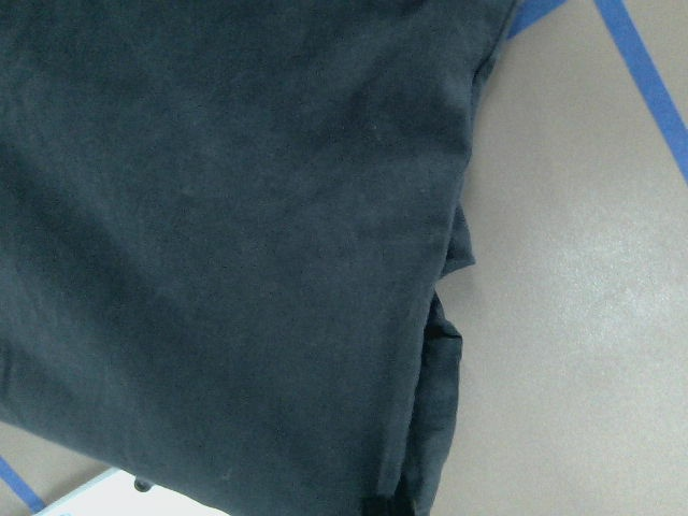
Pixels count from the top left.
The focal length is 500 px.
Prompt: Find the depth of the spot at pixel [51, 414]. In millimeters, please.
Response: 231 mm from the camera.

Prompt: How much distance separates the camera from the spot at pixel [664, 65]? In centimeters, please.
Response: Maybe 21.4 cm.

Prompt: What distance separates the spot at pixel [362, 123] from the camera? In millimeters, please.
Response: About 213 mm.

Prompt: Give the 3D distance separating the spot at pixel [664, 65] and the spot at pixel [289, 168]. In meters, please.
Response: It's about 0.169 m.

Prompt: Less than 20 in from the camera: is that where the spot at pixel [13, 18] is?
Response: yes

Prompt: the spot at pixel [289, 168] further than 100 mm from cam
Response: yes

